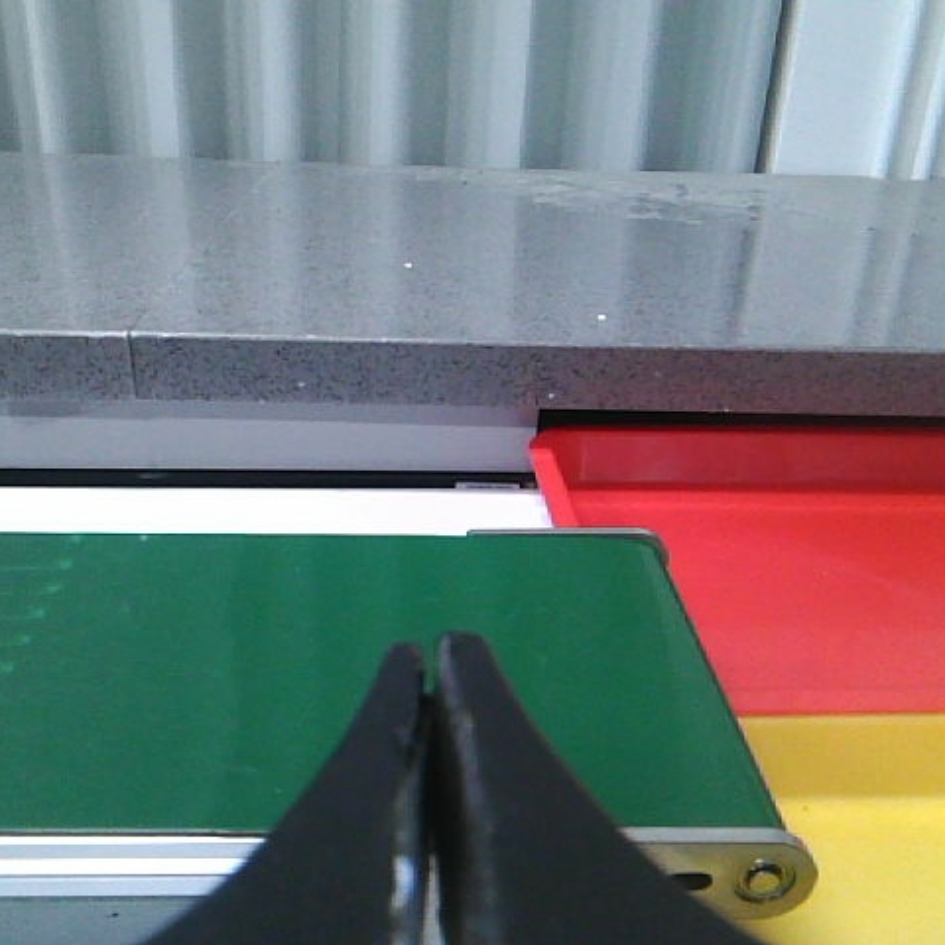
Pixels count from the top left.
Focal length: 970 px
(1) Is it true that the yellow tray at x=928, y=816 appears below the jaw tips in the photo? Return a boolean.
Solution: True.
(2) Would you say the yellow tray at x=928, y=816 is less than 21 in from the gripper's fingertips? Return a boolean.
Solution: True
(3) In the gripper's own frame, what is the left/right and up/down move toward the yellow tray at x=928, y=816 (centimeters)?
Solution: The gripper should go 17.0 cm to the right and 17.0 cm down.
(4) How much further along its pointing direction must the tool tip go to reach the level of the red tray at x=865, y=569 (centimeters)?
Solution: 34.0 cm.
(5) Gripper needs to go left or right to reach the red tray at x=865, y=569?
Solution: The answer is right.
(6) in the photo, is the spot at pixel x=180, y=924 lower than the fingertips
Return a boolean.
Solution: True.
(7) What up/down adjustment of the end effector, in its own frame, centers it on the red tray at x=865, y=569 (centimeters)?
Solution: In gripper coordinates, the vertical correction needed to align with the red tray at x=865, y=569 is 15.7 cm down.
